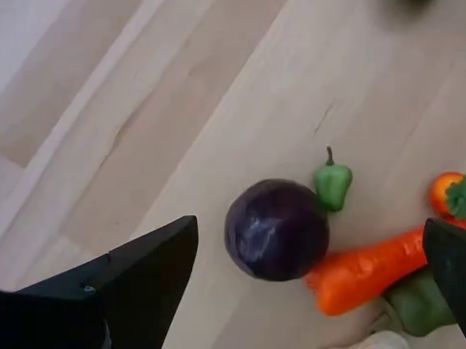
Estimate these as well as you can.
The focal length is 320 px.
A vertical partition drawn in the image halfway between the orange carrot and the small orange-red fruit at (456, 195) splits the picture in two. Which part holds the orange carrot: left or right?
Left
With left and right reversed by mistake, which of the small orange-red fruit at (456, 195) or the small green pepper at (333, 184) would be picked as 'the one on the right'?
The small green pepper
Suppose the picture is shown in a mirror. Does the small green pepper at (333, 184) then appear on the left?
Yes
